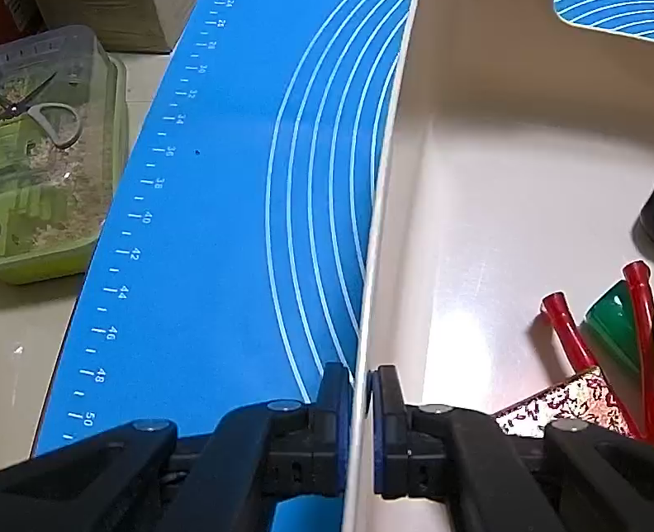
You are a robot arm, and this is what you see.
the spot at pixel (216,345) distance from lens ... 25.7 cm
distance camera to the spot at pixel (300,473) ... 10.0 cm
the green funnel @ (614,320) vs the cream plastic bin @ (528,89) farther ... the cream plastic bin
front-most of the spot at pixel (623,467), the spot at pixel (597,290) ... the spot at pixel (623,467)
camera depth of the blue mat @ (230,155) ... 30.4 cm
